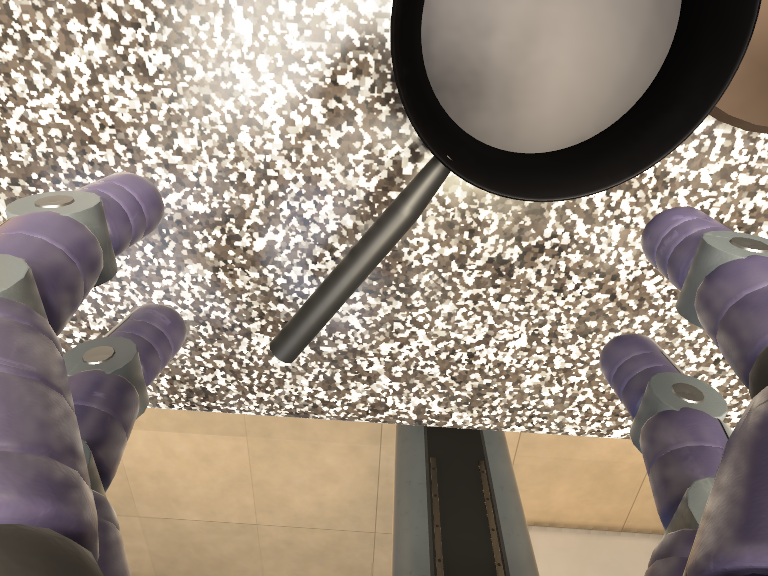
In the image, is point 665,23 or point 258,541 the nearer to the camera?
point 665,23

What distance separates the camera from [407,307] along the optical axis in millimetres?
404

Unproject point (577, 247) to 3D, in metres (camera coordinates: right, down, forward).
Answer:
(0.149, -0.031, 0.373)

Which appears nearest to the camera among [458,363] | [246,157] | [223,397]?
[246,157]

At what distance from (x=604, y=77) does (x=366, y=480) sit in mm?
1828

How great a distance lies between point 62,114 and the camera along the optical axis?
0.341 metres

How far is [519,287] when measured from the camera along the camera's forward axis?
1.283ft

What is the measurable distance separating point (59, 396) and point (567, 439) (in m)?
1.902

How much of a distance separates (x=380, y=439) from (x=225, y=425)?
57.2cm

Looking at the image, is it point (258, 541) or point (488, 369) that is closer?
point (488, 369)

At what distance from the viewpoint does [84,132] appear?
0.346m

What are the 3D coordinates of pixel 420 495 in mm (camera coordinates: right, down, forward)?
(65, 372, 868)

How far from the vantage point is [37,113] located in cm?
34.1

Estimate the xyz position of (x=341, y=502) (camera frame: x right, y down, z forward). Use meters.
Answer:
(-0.172, 0.866, 1.959)

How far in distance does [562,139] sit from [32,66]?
36.1 centimetres

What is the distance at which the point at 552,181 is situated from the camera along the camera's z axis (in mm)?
305

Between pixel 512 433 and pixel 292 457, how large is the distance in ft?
2.713

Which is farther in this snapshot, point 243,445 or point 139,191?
point 243,445

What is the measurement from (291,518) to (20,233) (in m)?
2.177

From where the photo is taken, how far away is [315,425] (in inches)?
69.54

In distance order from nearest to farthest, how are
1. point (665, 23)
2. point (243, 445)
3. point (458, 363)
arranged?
1. point (665, 23)
2. point (458, 363)
3. point (243, 445)

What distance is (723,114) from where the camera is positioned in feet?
1.036

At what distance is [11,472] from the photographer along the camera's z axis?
47 millimetres
